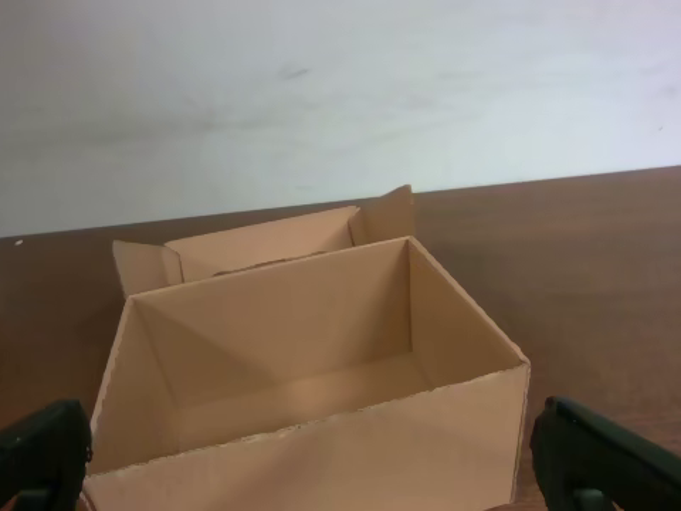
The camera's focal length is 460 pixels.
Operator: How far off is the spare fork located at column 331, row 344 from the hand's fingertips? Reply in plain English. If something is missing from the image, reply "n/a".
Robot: n/a
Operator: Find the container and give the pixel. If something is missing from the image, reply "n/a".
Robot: column 290, row 354
